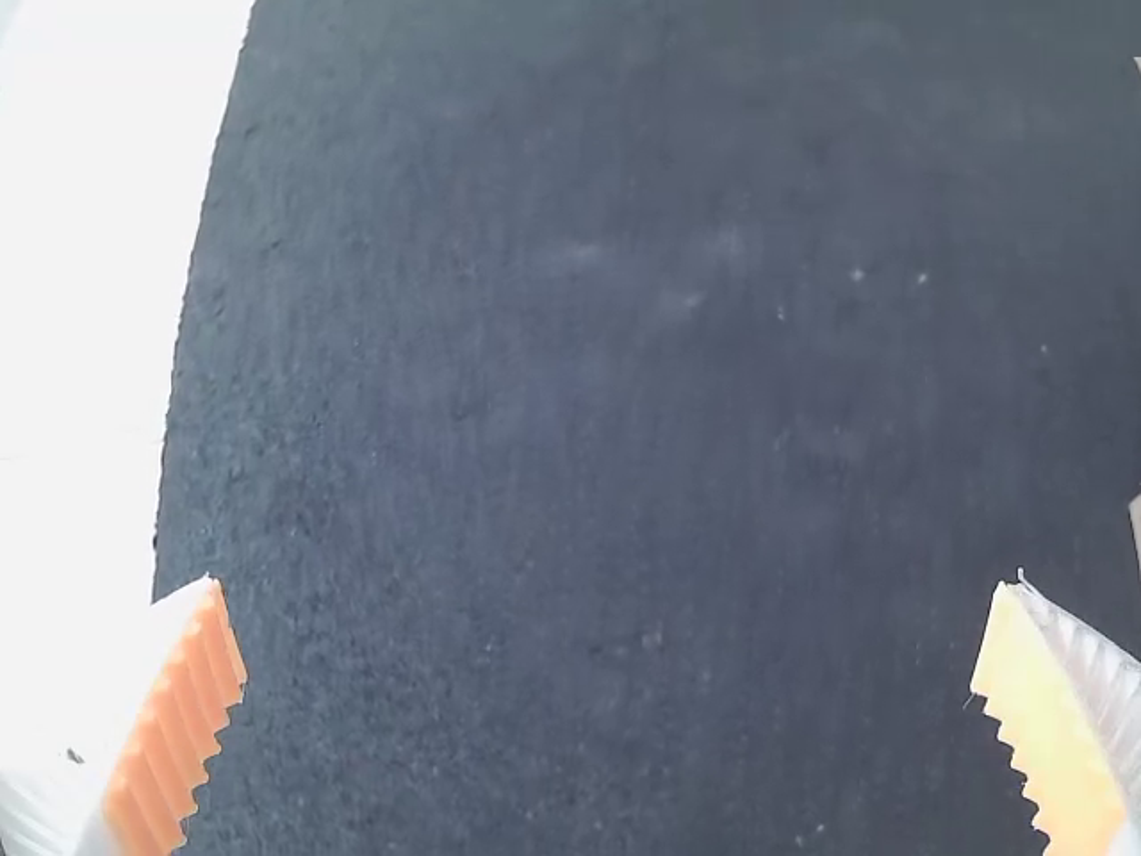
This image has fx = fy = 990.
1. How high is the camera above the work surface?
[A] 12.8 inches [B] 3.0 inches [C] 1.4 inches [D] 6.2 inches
[A]
